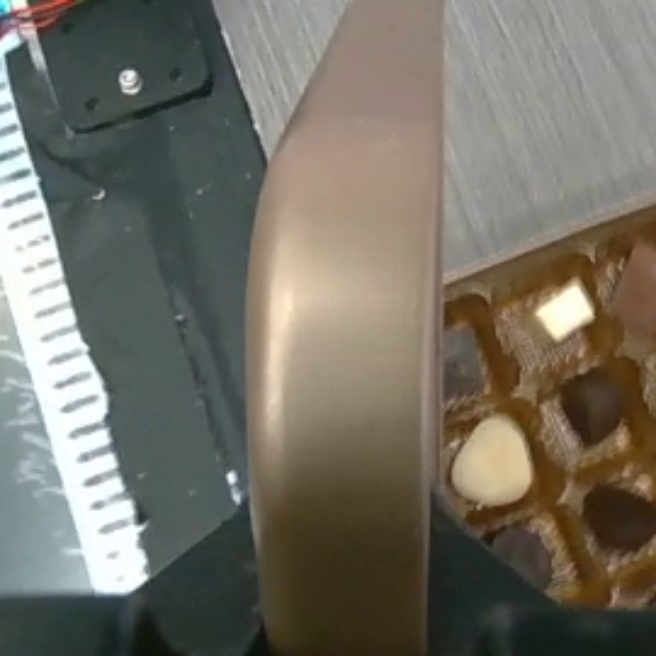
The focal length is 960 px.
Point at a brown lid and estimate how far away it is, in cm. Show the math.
Location: (348, 232)
Edges: (250, 375), (437, 378)
Span in pixels = √((437 − 250)² + (378 − 375)²) = 187 px
Physical span ≈ 1.3 cm
Distance = focal length × physical span ÷ span in pixels = 960 × 1.3 ÷ 187 = 6.7 cm
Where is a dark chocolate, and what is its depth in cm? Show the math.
Location: (591, 397)
Edges: (578, 375), (609, 436)
Span in pixels = √((609 − 578)² + (436 − 375)²) = 68 px
Physical span ≈ 2.7 cm
Distance = focal length × physical span ÷ span in pixels = 960 × 2.7 ÷ 68 = 38.1 cm
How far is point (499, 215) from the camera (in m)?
0.419
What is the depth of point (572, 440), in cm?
38.5
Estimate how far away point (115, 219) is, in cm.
42.6
